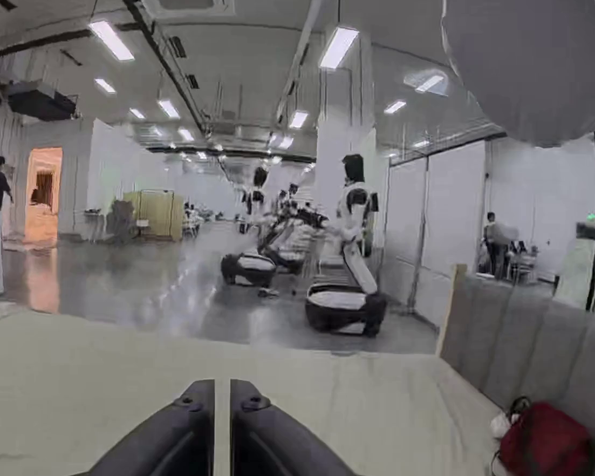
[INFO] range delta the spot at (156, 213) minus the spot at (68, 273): 382 cm
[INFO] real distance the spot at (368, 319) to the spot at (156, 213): 629 cm
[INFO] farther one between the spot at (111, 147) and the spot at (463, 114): The spot at (463, 114)
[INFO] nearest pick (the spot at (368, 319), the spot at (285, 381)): The spot at (285, 381)
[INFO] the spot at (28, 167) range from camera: 533 cm
